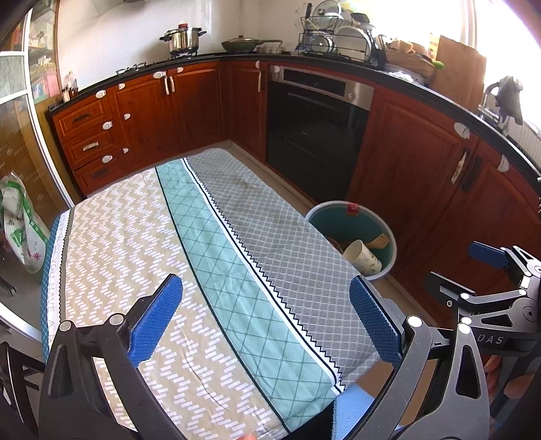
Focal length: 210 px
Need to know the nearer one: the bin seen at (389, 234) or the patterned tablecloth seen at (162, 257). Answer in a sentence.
Looking at the bin seen at (389, 234) and the patterned tablecloth seen at (162, 257), what sits nearer the lens is the patterned tablecloth.

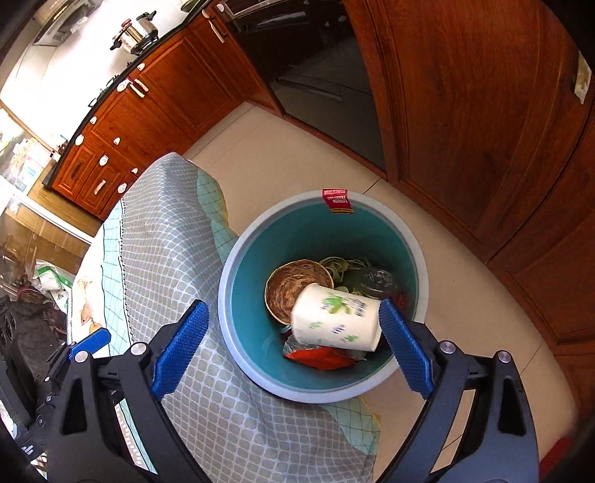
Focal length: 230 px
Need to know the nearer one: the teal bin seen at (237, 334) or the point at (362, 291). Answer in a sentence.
Looking at the teal bin seen at (237, 334) and the point at (362, 291), what sits nearer the lens is the teal bin seen at (237, 334).

